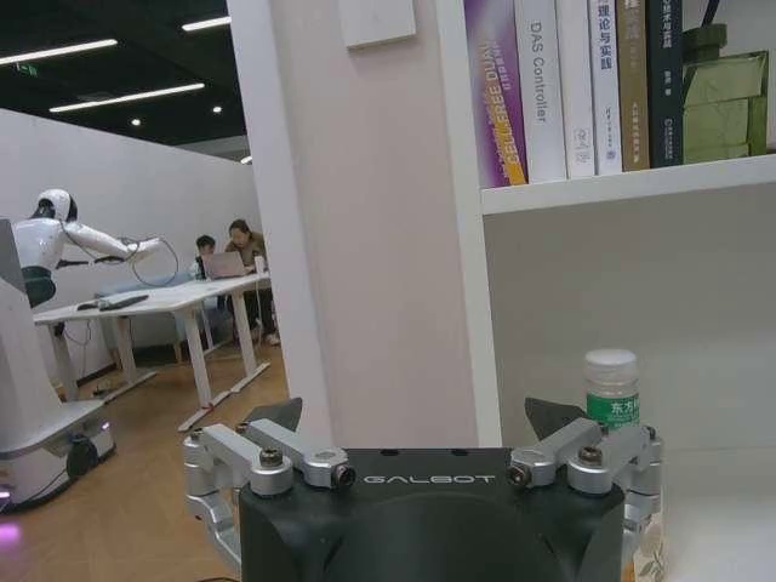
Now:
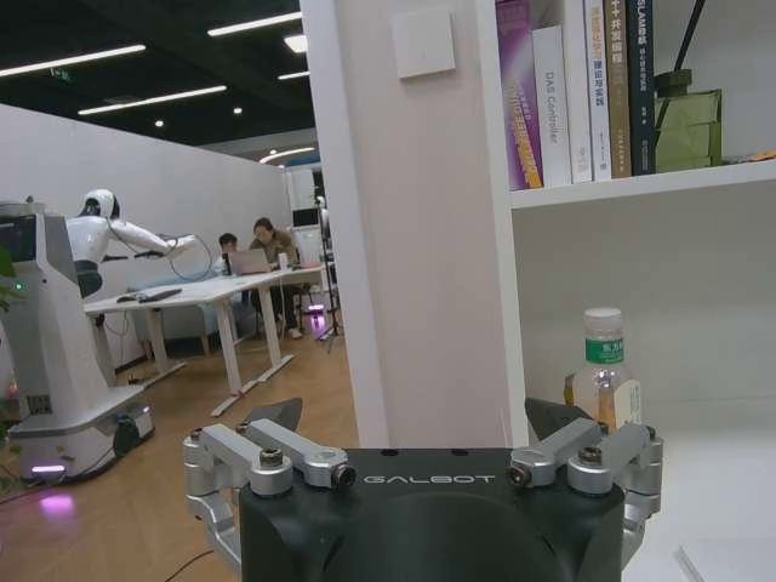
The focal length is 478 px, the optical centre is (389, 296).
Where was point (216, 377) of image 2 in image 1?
[189, 387]
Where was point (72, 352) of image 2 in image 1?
[18, 367]
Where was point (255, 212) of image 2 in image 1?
[232, 214]
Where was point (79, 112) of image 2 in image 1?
[50, 109]
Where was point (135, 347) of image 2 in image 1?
[101, 356]
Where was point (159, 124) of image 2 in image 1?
[135, 123]
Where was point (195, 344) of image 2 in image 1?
[169, 352]
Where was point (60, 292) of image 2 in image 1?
[3, 302]
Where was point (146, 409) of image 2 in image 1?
[105, 425]
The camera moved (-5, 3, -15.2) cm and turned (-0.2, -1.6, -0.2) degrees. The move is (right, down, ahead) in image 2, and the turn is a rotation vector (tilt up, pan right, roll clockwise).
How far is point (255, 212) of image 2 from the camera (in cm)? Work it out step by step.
In image 1: (232, 214)
Lens distortion: small
Without the rotation = (232, 214) rotated by (0.2, 1.6, 0.2) degrees = (247, 212)
Parallax in x = 247 - 255 = -8 px, too small to triangulate
Depth by eye ≈ 621.1 cm
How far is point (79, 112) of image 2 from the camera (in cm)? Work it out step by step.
In image 1: (50, 109)
Lens distortion: small
Without the rotation = (50, 109) rotated by (0.2, 1.6, 0.2) degrees = (70, 110)
Parallax in x = 70 - 79 = -9 px, too small to triangulate
Depth by eye ≈ 573.3 cm
